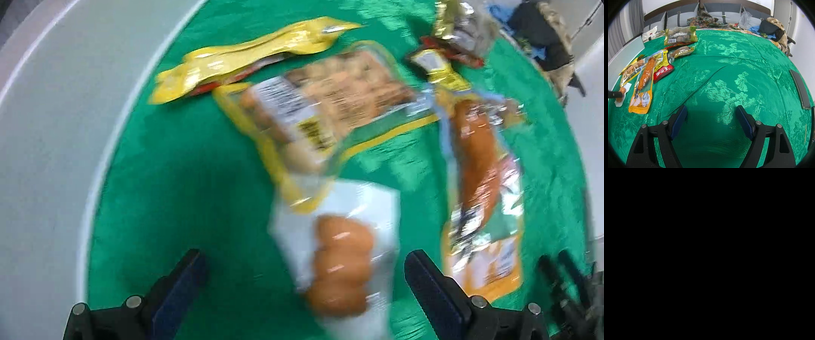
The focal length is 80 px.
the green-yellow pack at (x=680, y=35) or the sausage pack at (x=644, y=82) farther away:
the green-yellow pack
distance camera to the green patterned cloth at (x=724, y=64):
18.9 cm
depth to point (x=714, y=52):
23.0 cm
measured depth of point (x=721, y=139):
9.3 cm
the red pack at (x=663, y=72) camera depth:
16.8 cm
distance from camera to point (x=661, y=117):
11.0 cm
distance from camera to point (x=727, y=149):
8.2 cm
